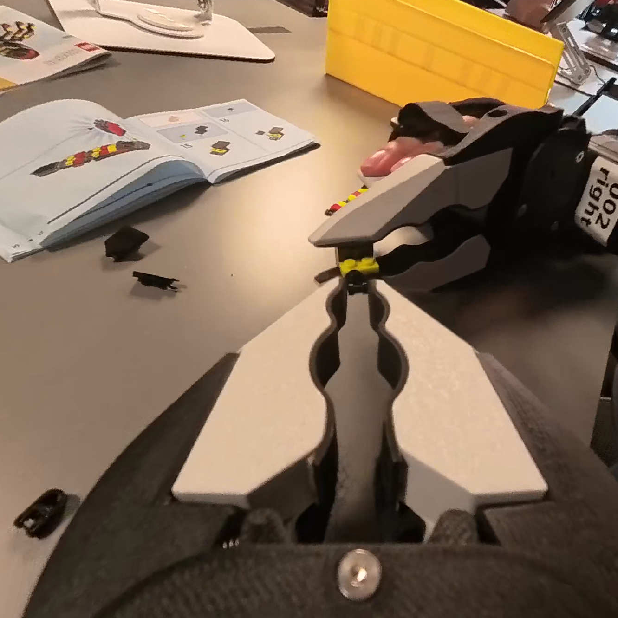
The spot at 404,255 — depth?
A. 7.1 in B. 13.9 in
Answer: A
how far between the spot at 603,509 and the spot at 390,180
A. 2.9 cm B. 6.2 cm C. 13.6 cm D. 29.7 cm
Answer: C
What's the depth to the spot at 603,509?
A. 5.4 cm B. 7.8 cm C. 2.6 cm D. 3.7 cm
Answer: A
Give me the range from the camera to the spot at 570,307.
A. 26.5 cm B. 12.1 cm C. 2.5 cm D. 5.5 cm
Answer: A
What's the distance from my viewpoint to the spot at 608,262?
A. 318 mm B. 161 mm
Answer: A
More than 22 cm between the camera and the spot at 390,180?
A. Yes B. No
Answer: B
